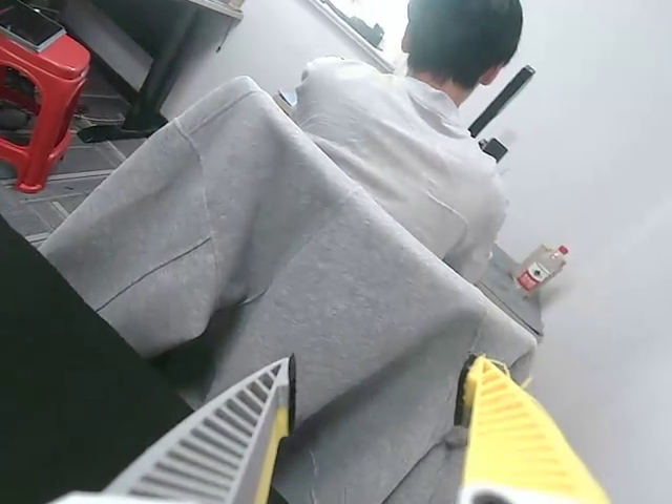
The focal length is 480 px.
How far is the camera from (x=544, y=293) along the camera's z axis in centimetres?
158.5

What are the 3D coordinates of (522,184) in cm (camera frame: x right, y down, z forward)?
(66.5, -21.5, 160.4)

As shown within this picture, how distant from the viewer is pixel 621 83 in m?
1.468

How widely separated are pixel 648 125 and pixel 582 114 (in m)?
0.186

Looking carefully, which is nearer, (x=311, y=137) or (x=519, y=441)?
(x=519, y=441)

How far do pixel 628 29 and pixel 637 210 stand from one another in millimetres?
548

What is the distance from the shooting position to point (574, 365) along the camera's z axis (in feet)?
5.049

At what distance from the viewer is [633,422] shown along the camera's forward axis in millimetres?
1262

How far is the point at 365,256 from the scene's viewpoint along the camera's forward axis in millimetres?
494

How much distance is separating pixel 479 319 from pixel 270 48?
4.791 ft

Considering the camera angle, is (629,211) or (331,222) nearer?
(331,222)

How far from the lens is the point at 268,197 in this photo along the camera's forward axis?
0.527 m

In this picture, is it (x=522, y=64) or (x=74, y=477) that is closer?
(x=74, y=477)

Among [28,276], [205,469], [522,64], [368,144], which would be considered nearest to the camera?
[205,469]

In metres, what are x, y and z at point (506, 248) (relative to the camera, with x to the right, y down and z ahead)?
(0.627, -0.001, 1.642)

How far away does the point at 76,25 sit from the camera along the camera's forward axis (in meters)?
1.654

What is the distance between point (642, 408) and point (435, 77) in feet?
3.606

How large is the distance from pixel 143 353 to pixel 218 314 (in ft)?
0.328

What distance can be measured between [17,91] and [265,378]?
153.4 cm

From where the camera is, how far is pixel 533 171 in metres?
1.587

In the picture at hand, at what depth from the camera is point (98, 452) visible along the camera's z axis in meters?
0.377

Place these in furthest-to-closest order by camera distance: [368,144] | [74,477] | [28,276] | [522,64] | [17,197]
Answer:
[522,64] > [17,197] > [368,144] > [28,276] > [74,477]

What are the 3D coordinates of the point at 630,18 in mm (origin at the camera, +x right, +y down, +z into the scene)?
(926, -695, 1434)
